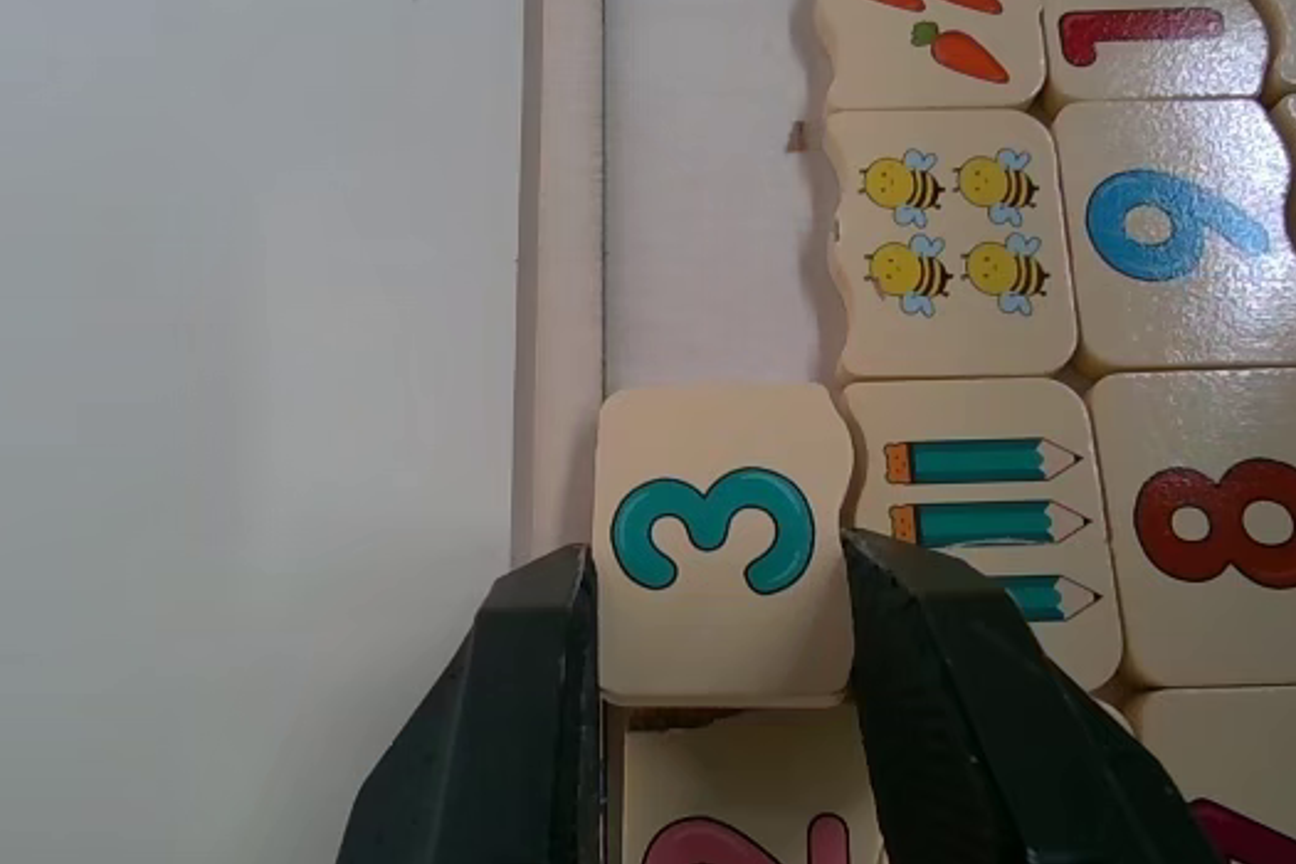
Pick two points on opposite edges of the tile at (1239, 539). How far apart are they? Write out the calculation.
Physical span ~ 3.5 cm
Edges: (1216, 374), (1260, 682)
Span in the image = sqrt((1260 - 1216)**2 + (682 - 374)**2) = 311 px
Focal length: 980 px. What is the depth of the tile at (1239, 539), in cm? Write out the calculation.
Depth = focal length * physical span / span in the image = 980 * 3.5 / 311 = 11.0 cm
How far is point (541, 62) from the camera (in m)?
0.13
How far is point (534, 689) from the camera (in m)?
0.07
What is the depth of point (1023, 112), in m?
0.12
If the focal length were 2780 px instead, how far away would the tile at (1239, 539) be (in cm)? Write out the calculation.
Depth = focal length * physical span / span in the image = 2780 * 3.5 / 311 = 31.3 cm
